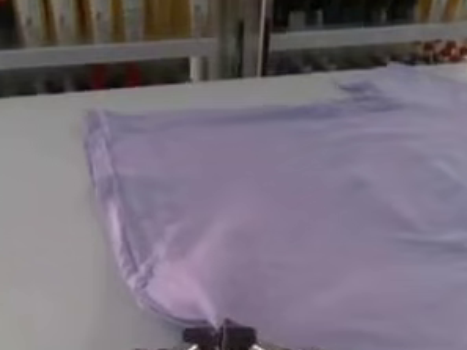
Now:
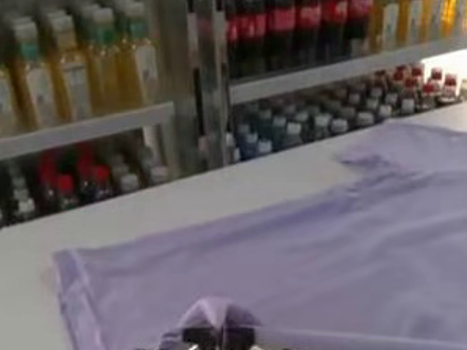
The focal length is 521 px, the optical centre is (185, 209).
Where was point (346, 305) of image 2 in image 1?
[299, 168]
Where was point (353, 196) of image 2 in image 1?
[337, 108]
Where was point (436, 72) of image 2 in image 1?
out of view
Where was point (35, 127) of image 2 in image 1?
[91, 41]
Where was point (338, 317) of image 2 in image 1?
[289, 174]
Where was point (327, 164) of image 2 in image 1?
[328, 87]
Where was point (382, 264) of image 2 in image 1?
[340, 150]
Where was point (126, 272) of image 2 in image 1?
[138, 129]
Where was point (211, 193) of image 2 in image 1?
[222, 93]
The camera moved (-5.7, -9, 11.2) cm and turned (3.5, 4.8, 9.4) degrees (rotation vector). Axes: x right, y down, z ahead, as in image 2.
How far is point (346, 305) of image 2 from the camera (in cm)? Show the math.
Match in image 1: (299, 168)
Lens distortion: small
With the camera's turn undone = (299, 168) rotated by (-3.5, -4.8, -9.4) degrees = (248, 186)
Shift in y = 186 − 305 = -119 px
Pixels from centre = 186 − 209 = -23 px
Depth = (focal length × move down − pixels from centre × move ahead) / shift = (521 × (-9) − (-23) × 11.2) / (-119) = (-4689 − (-257.6)) / (-119) = -4431.4 / (-119) = 37.2 cm
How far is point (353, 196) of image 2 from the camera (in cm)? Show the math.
Match in image 1: (337, 108)
Lens distortion: small
With the camera's turn undone = (337, 108) rotated by (-3.5, -4.8, -9.4) degrees = (274, 123)
Shift in x = 274 − 353 = -79 px
Pixels from centre = 274 − 185 = 89 px
Depth = (focal length × move right − pixels from centre × move ahead) / shift = (521 × (-5.7) − 89 × 11.2) / (-79) = (-2969.7 − 996.8) / (-79) = -3966.5 / (-79) = 50.2 cm
